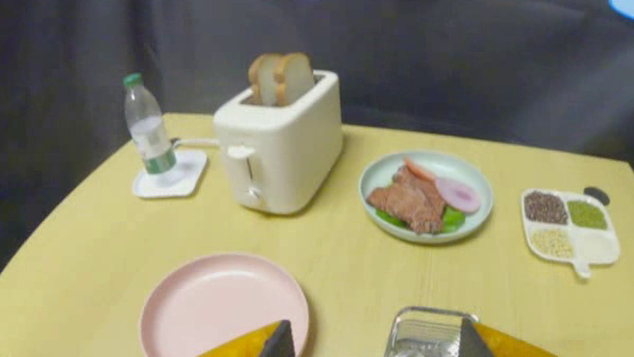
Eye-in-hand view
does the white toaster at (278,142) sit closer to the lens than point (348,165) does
Yes
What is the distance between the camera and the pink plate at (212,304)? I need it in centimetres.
About 39.4 centimetres from the camera.
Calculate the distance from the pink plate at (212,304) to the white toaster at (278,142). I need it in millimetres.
That's roughly 248 millimetres.
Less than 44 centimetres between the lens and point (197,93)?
No
